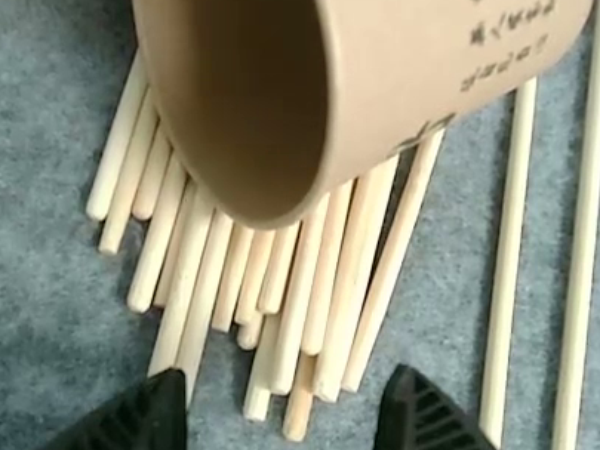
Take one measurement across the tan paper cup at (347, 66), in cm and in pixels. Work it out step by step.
True size ≈ 9.9 cm
Edges: (147, 66), (547, 66)
Size in the image = 547 - 147 = 400 px
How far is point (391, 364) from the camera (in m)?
0.177
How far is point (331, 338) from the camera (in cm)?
16.7
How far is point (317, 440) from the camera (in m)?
0.167
